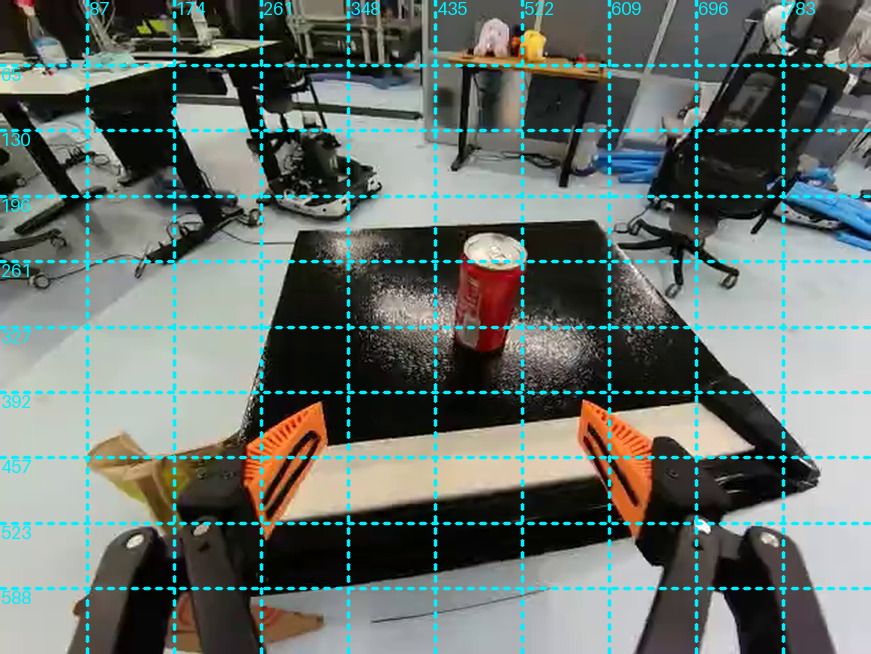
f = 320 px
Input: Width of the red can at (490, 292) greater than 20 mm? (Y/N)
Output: Y
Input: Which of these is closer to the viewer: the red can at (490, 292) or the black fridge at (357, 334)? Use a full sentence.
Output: Looking at the red can at (490, 292) and the black fridge at (357, 334), what sits nearer the lens is the red can.
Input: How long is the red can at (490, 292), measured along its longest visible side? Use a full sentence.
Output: The actual length of the red can at (490, 292) is close to 115 mm.
